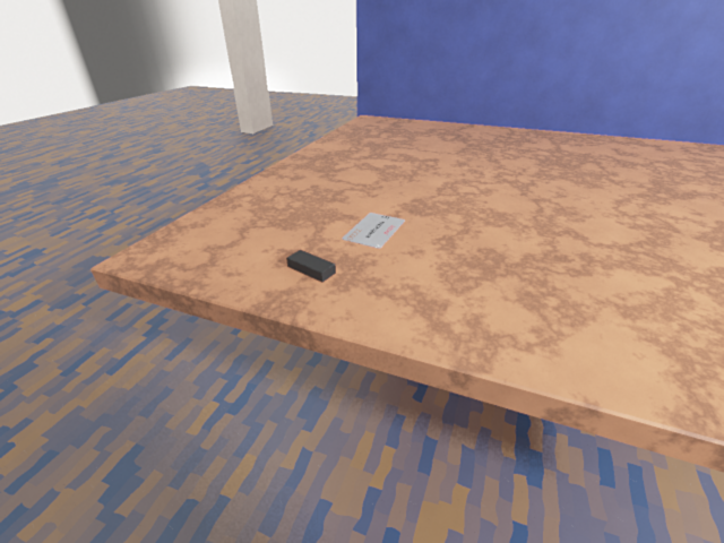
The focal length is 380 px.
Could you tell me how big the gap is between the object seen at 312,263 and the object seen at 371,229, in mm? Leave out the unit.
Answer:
64
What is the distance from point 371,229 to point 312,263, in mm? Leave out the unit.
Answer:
123
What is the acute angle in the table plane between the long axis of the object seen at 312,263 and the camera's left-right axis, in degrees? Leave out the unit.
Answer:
36
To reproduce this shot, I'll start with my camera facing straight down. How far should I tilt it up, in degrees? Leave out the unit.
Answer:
56
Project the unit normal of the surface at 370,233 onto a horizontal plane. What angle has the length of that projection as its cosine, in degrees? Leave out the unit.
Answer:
90
